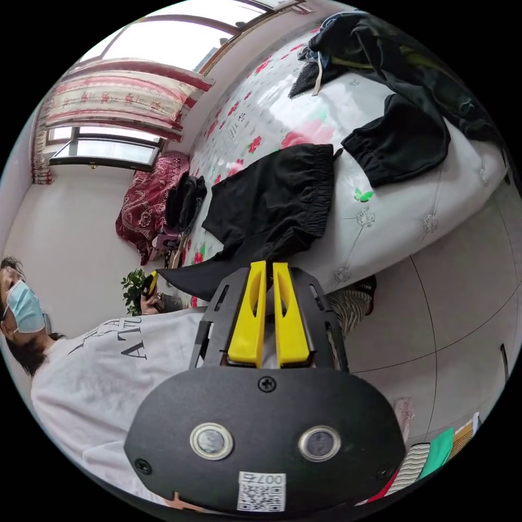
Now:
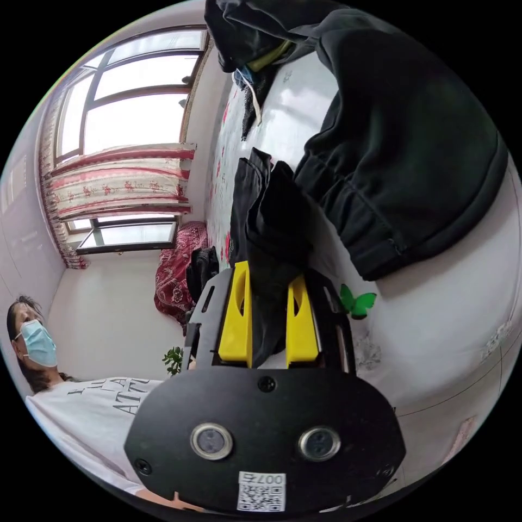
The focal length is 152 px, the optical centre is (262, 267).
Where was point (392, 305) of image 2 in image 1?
[386, 202]
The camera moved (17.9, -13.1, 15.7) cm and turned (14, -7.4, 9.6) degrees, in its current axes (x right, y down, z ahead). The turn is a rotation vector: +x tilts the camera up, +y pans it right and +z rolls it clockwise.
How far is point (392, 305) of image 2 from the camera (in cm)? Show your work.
Same point in image 1: (386, 202)
Lens distortion: too large to triangulate
Estimated depth ≈ 6.2 cm
